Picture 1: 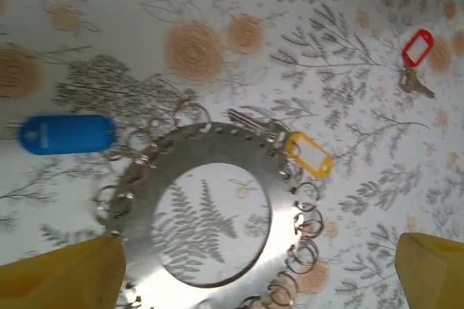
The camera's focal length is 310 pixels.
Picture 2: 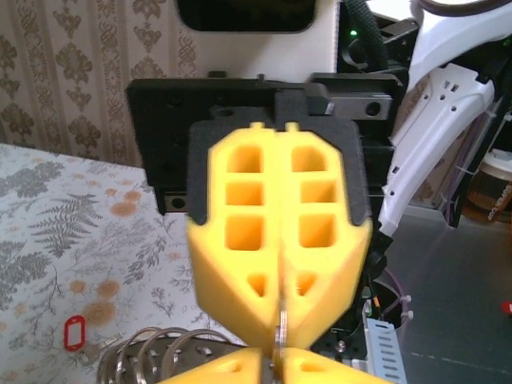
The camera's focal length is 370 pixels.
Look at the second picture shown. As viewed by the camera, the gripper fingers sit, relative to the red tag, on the right.
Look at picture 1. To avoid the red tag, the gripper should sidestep left.
